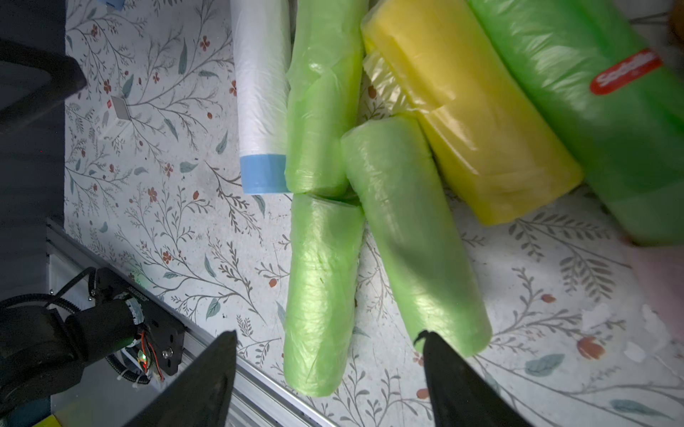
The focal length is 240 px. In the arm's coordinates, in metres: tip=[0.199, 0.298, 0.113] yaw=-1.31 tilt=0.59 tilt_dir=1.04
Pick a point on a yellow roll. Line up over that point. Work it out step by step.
Yellow roll: at (433, 66)
Going straight down, the gripper lands at: (388, 272)
Gap right in the image ≈ 0.031 m
Gap up in the image ≈ 0.119 m
Image right, in the arm's axes = (cos(yaw), sin(yaw)) = (cos(-1.31), sin(-1.31)) = (0.258, -0.966)
Image up, in the arm's axes = (-sin(yaw), cos(yaw)) = (0.966, 0.258)
Move = gap right × image right + gap up × image up = 0.031 × (0.258, -0.966) + 0.119 × (0.966, 0.258) = (0.123, 0.001) m
Goal = tip + move = (0.199, 0.298) + (0.123, 0.001) = (0.322, 0.299) m
Distance to move = √(0.123² + 0.001²) = 0.123 m
Lined up already (within 0.02 m)? 0.123 ≥ 0.02, so no
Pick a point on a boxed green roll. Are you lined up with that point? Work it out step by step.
Boxed green roll: at (393, 175)
Going straight down, the gripper lands at: (388, 272)
Gap right in the image ≈ 0.011 m
Gap up in the image ≈ 0.066 m
Image right, in the arm's axes = (cos(yaw), sin(yaw)) = (cos(-1.31), sin(-1.31)) = (0.258, -0.966)
Image up, in the arm's axes = (-sin(yaw), cos(yaw)) = (0.966, 0.258)
Move = gap right × image right + gap up × image up = 0.011 × (0.258, -0.966) + 0.066 × (0.966, 0.258) = (0.067, 0.006) m
Goal = tip + move = (0.199, 0.298) + (0.067, 0.006) = (0.266, 0.304) m
Distance to move = √(0.067² + 0.006²) = 0.067 m
Lined up (within 0.02 m)? 0.067 ≥ 0.02, so no
